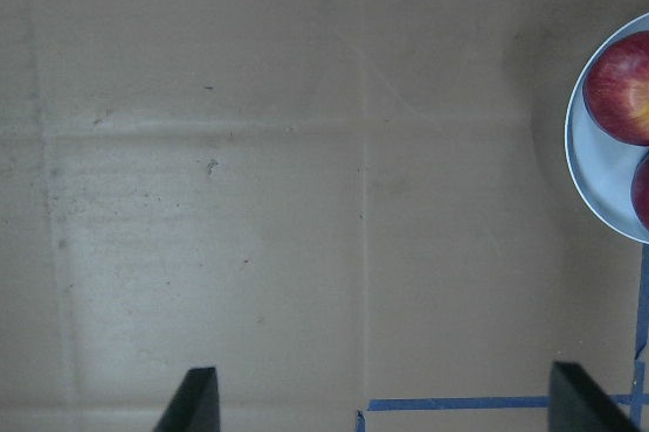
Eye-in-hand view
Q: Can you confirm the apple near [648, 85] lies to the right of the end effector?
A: yes
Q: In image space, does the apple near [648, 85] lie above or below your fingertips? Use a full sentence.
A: In the photo, the apple near [648, 85] is above the fingertips.
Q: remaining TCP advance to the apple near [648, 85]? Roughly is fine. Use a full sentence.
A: The remaining forward travel before the fingers are even with the apple near [648, 85] is 21 cm.
